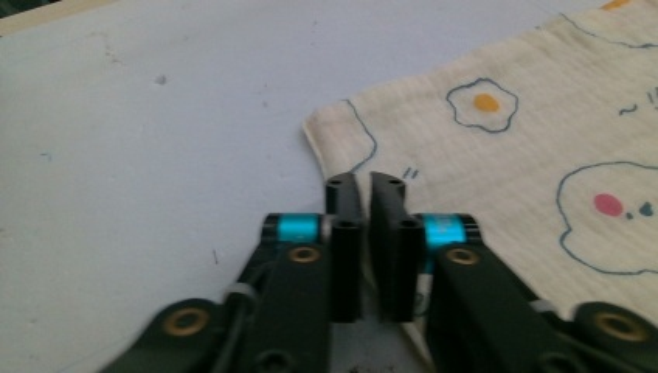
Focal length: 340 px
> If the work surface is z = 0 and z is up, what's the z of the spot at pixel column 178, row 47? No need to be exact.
0 centimetres
